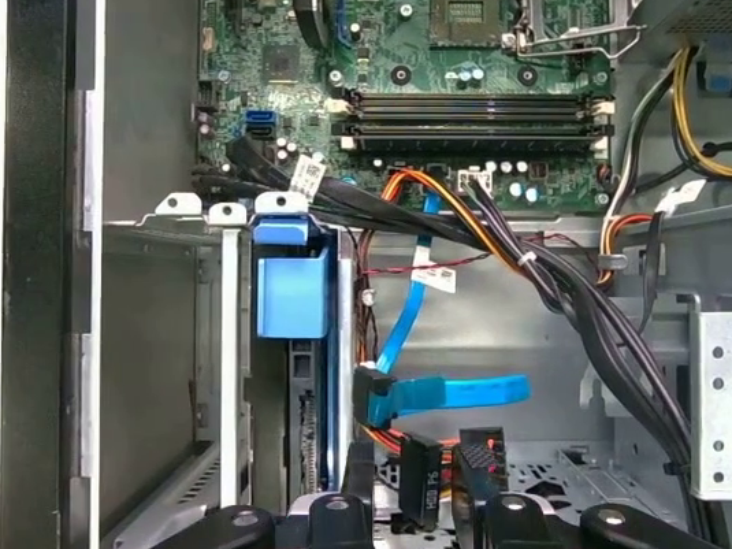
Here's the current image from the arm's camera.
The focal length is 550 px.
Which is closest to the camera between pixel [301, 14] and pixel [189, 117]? pixel [301, 14]
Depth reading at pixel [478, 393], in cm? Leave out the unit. 20.4
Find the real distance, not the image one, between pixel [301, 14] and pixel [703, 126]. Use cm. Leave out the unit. 25.1
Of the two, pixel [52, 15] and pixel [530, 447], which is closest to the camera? pixel [52, 15]
